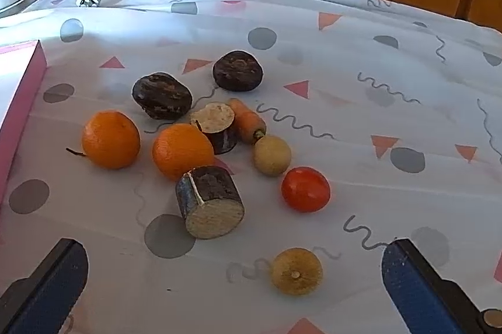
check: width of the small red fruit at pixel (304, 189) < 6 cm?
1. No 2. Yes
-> 2
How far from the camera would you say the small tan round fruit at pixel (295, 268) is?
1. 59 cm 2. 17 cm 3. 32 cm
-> 2
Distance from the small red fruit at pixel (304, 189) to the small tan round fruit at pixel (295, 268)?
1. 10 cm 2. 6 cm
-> 2
